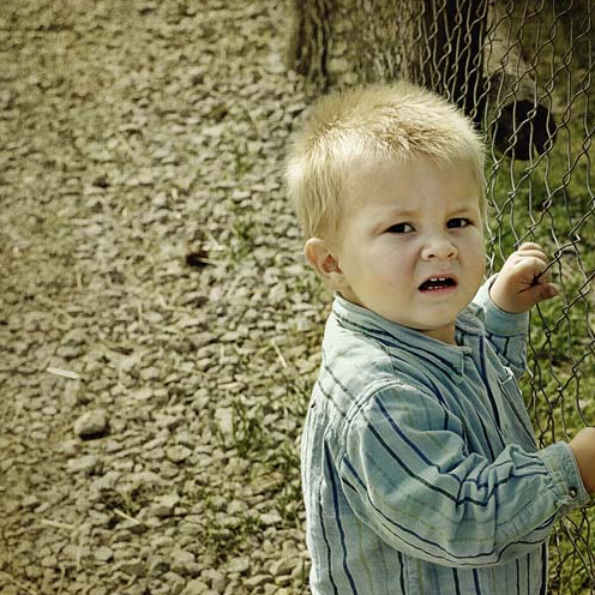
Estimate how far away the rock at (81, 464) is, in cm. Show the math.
Edge pixels: (65, 467), (100, 463)
True size ≈ 10.9 cm
Size in pixels = √((100 − 65)² + (467 − 463)²) = 35 px
Focal length ≈ 1070 px
Distance = focal length × true size / size in pixels = 1070 × 10.9 / 35 = 333.2 cm
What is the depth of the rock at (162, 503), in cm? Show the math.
Edge pixels: (148, 510), (180, 501)
True size ≈ 9.8 cm
Size in pixels = √((180 − 148)² + (510 − 501)²) = 33 px
Distance = focal length × true size / size in pixels = 1070 × 9.8 / 33 = 317.8 cm
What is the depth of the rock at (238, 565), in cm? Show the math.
Edge pixels: (227, 565), (250, 565)
True size ≈ 6.4 cm
Size in pixels = 250 − 227 = 23 px
Distance = focal length × true size / size in pixels = 1070 × 6.4 / 23 = 297.7 cm
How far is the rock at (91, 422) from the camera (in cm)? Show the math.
Edge pixels: (73, 426), (110, 426)
True size ≈ 11.9 cm
Size in pixels = 110 − 73 = 37 px
Distance = focal length × true size / size in pixels = 1070 × 11.9 / 37 = 344.1 cm
